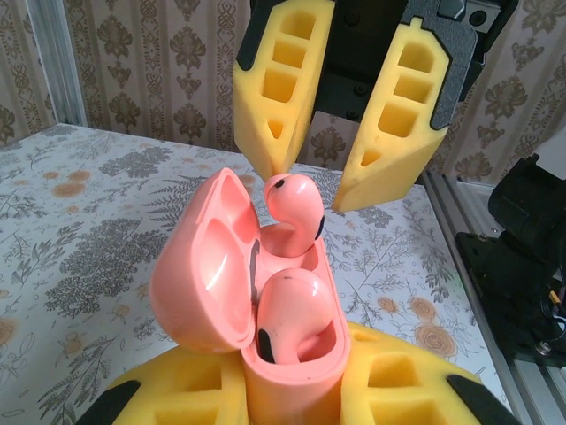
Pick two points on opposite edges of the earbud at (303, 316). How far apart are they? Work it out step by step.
True size ~ 1.6 cm
Opposite edges: (257, 314), (331, 318)
Size in the image = sqrt((331 - 257)**2 + (318 - 314)**2) = 74 px
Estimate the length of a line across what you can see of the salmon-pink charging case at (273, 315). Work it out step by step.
True size ~ 4.4 cm
Opposite edges: (180, 218), (339, 384)
Size in the image = sqrt((339 - 180)**2 + (384 - 218)**2) = 230 px
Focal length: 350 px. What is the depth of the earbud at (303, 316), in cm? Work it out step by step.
Depth = focal length * true size / size in the image = 350 * 1.6 / 74 = 7.6 cm
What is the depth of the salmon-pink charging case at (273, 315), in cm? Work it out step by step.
Depth = focal length * true size / size in the image = 350 * 4.4 / 230 = 6.7 cm
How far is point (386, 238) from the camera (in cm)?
47.0
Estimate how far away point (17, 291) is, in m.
0.32
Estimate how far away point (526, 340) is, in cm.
33.8
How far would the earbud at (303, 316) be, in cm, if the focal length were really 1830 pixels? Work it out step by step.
Depth = focal length * true size / size in the image = 1830 * 1.6 / 74 = 39.6 cm
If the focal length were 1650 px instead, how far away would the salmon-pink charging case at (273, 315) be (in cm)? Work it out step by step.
Depth = focal length * true size / size in the image = 1650 * 4.4 / 230 = 31.6 cm
